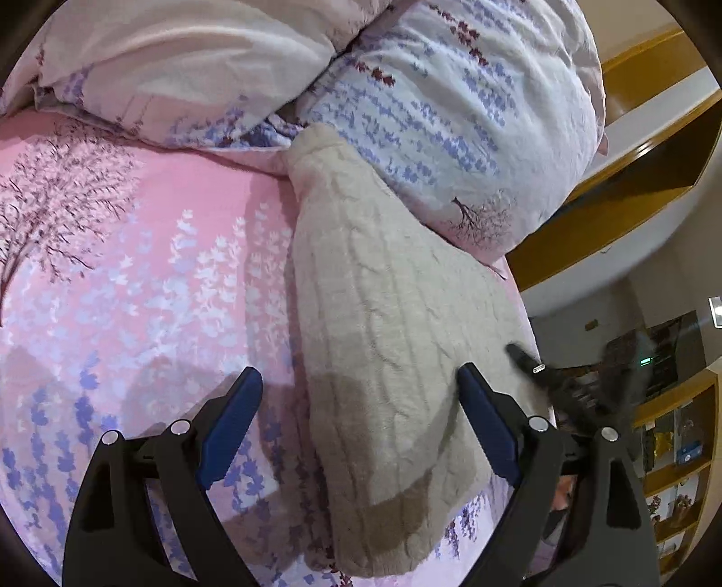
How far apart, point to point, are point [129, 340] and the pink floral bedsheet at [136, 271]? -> 3.0 centimetres
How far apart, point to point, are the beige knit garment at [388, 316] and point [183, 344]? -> 8.5 centimetres
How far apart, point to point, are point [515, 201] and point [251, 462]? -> 32.8 centimetres
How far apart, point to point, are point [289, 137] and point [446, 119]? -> 12.2 centimetres
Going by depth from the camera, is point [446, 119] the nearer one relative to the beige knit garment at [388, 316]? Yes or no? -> no
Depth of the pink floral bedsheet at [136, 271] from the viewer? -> 9.0 centimetres
